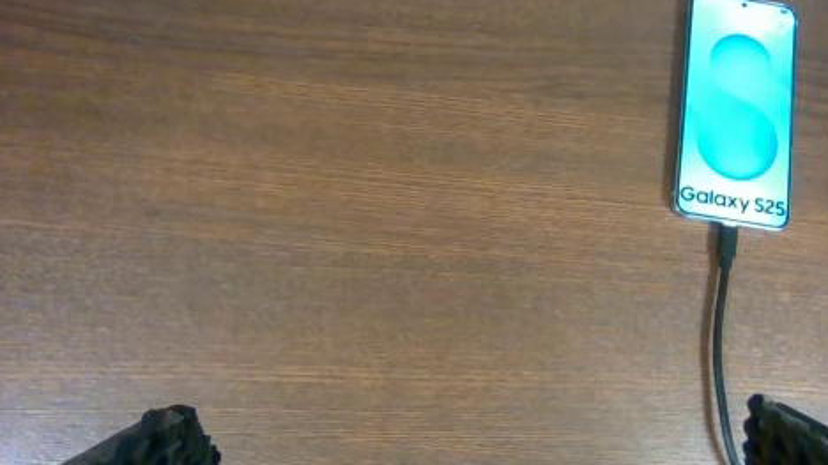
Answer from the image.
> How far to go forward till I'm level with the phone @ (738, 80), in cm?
28.3cm
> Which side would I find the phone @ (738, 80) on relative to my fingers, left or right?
right
